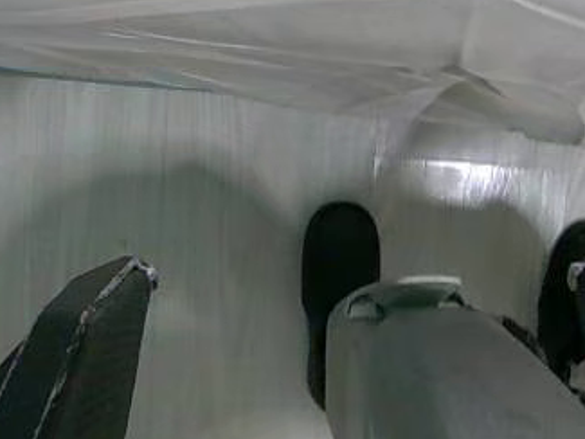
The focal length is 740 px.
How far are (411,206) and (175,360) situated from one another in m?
0.245

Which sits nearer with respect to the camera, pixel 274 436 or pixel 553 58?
pixel 553 58

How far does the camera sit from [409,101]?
12.79 inches

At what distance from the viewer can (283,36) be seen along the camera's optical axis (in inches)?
9.79

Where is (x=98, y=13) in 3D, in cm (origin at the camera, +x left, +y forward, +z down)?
(6.5, 24.7, -6.9)

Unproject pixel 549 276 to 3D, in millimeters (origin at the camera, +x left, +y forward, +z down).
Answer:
(-234, 657, 51)

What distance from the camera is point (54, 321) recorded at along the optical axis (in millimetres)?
86

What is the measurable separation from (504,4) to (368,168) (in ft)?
1.380

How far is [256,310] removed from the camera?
0.639 m

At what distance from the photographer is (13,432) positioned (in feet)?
0.239

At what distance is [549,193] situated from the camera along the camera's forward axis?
2.117 ft

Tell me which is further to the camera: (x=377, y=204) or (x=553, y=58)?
(x=377, y=204)

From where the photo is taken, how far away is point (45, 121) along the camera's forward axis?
629mm

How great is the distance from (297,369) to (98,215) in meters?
0.219

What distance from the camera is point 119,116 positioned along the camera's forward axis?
62.9cm

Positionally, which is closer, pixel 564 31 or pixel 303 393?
pixel 564 31

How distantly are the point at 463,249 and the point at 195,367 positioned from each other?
0.256m

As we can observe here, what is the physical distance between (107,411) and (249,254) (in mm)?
547

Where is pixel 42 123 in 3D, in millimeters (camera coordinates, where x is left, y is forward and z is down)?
(212, 629, -82)

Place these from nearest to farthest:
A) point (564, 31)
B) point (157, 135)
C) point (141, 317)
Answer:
point (141, 317) < point (564, 31) < point (157, 135)

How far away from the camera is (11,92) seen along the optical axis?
62.4 centimetres

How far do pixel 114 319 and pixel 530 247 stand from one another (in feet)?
1.981

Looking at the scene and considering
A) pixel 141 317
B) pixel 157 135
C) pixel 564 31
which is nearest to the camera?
pixel 141 317
